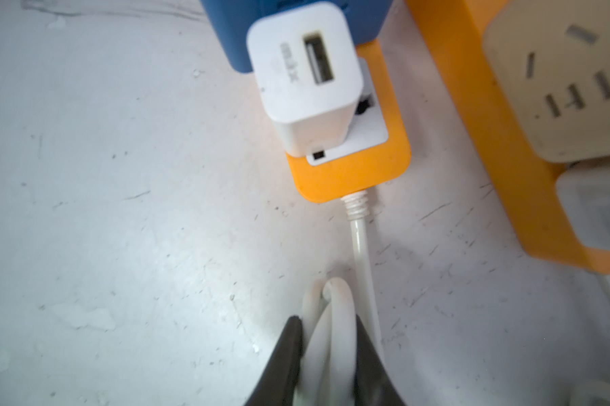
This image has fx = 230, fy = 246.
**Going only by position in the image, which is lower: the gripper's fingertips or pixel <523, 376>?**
In the image, pixel <523, 376> appears lower than the gripper's fingertips.

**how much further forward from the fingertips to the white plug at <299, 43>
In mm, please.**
15 millimeters ahead.

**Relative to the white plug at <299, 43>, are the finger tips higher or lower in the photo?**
In the photo, the finger tips appear lower than the white plug at <299, 43>.

